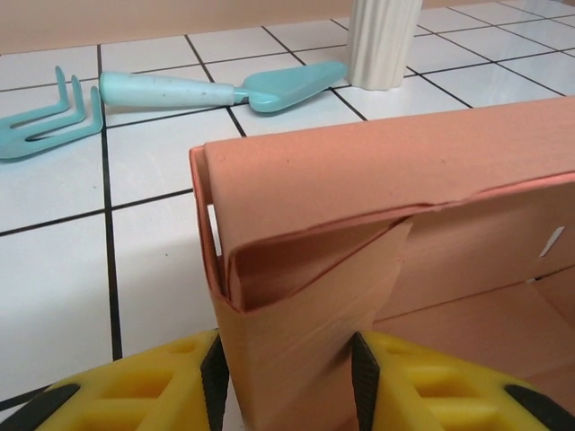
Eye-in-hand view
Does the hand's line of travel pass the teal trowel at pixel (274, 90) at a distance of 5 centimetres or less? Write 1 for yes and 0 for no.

1

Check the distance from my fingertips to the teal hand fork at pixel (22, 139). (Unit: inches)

10.4 inches.

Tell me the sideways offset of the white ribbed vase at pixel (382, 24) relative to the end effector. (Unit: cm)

Right: 7.6 centimetres.

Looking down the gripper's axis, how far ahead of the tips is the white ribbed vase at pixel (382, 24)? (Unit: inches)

10.3 inches.

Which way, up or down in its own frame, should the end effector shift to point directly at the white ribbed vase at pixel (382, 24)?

Up.

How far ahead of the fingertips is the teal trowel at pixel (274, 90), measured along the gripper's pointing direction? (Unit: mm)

259 millimetres.

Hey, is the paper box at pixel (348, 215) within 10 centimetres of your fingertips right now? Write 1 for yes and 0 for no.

1

